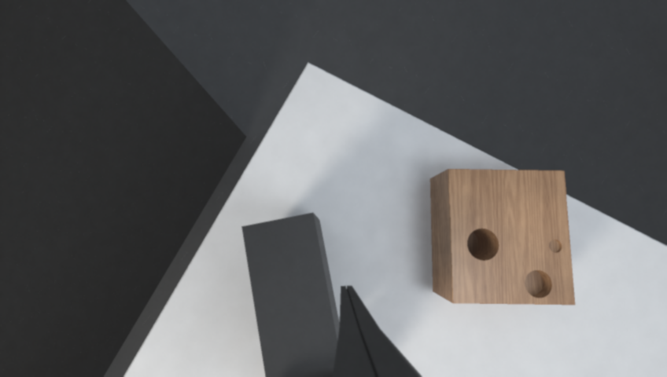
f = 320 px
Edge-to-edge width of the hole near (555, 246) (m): 0.012
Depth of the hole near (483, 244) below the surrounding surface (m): 0.041
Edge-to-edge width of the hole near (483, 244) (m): 0.029
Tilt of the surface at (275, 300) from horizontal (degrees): 0
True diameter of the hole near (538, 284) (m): 0.025
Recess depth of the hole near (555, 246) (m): 0.003
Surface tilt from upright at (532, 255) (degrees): 90
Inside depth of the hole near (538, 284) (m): 0.012
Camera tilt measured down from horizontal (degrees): 82
